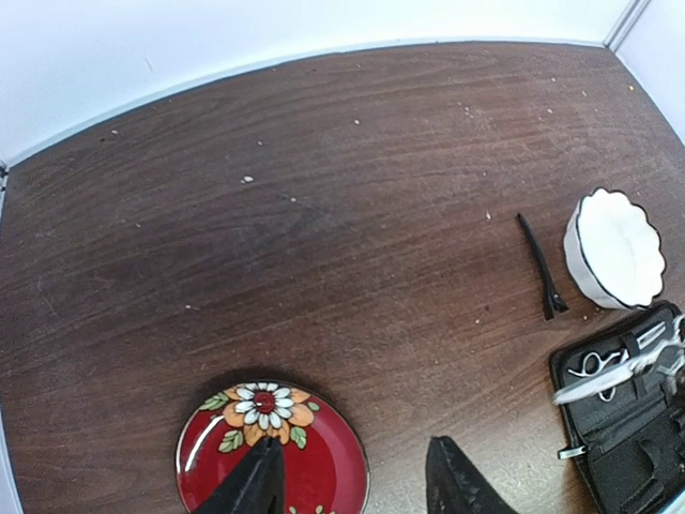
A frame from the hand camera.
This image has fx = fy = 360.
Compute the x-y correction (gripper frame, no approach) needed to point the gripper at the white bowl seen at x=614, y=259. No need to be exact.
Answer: Right 299 millimeters, down 45 millimeters
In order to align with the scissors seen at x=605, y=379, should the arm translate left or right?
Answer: Right
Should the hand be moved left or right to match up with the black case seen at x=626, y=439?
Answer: Right
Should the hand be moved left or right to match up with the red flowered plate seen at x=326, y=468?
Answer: Left
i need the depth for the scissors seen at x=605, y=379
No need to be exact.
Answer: 287 millimeters
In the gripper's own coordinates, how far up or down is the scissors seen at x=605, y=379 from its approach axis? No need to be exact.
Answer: Down 134 millimeters
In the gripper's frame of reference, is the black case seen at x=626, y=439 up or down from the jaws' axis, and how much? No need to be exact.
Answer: Down 185 millimeters
